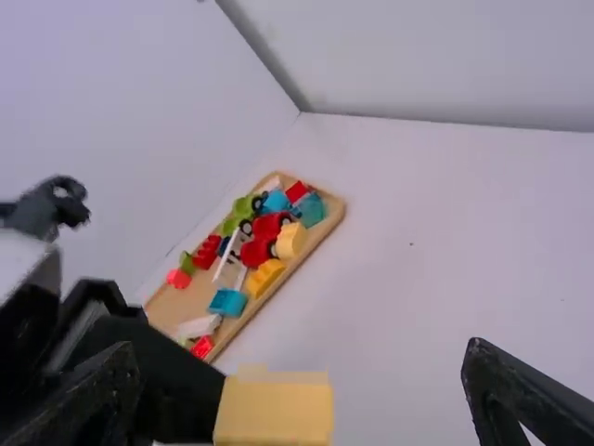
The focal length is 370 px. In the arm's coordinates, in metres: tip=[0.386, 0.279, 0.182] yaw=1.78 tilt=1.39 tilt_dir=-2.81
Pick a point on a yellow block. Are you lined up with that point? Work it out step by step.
Yellow block: at (274, 409)
Spot straight below the gripper: (336, 387)
Offset right in the picture ~ -0.017 m
Offset up in the picture ~ -0.005 m
Picture right, in the arm's axes = (cos(yaw), sin(yaw)) = (cos(1.78), sin(1.78)) = (-0.208, 0.978)
Picture up, in the arm's axes = (-sin(yaw), cos(yaw)) = (-0.978, -0.208)
Move = offset right * picture right + offset up * picture up = -0.017 * (-0.208, 0.978) + (-0.005) * (-0.978, -0.208) = (0.008, -0.016) m
Target = tip + move = (0.386, 0.279) + (0.008, -0.016) = (0.394, 0.263) m
Distance to move = sqrt(0.008**2 + (-0.016)**2) = 0.018 m
Lined up (within 0.02 m)? 0.018 < 0.02, so yes
